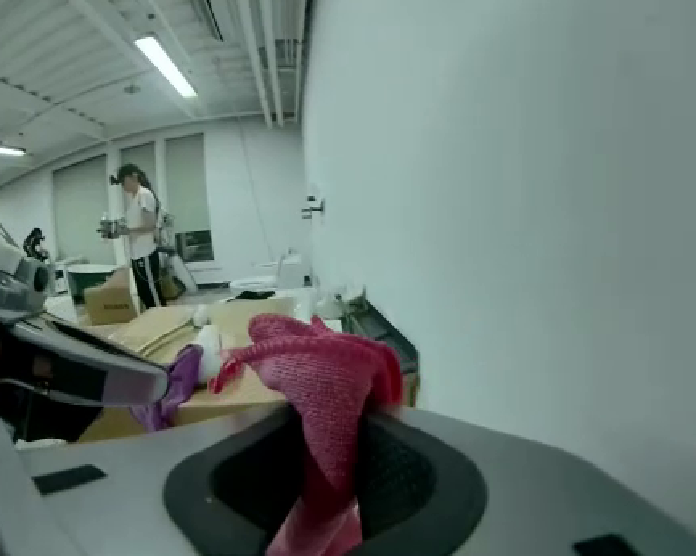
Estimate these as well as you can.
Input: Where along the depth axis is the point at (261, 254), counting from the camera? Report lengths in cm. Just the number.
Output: 375.9
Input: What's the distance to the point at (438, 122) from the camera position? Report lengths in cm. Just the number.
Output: 30.1
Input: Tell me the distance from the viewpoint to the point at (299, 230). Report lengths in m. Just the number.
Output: 3.784
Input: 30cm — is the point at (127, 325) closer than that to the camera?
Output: no
